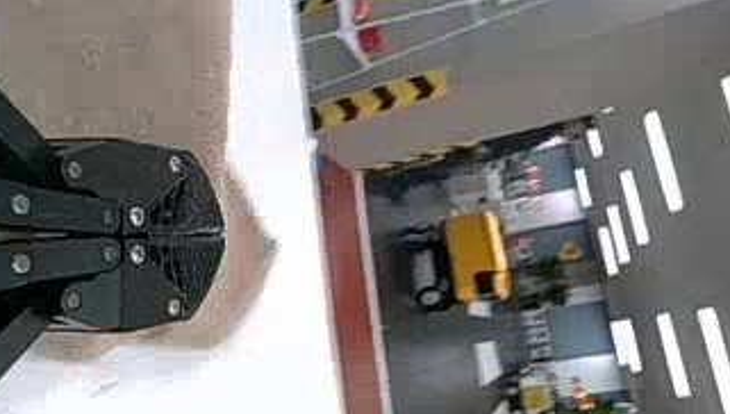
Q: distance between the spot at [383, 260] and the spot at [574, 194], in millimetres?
11608 millimetres.

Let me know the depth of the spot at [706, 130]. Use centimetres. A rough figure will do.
436 centimetres.

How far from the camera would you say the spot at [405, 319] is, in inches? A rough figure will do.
147 inches.

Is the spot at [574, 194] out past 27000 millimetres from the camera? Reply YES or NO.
NO.

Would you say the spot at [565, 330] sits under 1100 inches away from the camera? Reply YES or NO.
YES.

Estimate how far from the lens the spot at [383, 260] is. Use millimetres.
3539 millimetres.

